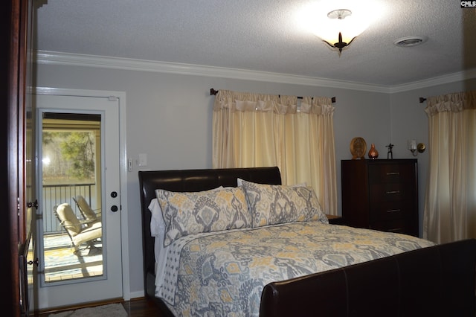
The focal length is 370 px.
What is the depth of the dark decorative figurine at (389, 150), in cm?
548.0
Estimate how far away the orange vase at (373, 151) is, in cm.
498.4
